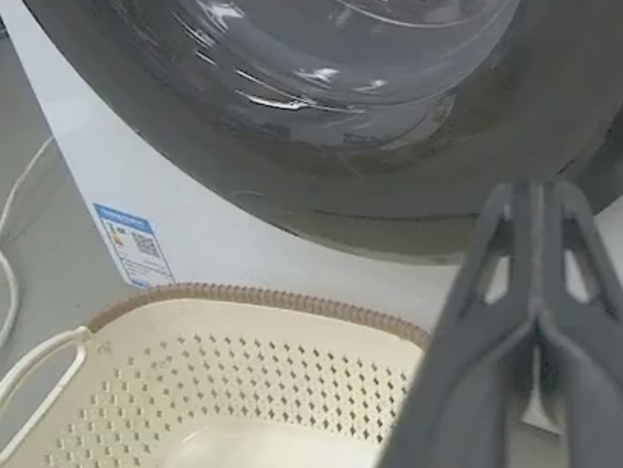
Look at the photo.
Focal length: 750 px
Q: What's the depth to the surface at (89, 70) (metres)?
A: Approx. 0.566 m.
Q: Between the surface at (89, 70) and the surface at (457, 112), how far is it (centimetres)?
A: Approx. 28.7 cm.
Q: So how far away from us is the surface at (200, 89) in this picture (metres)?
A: Approx. 0.520 m.
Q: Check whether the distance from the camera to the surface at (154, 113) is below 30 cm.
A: No.
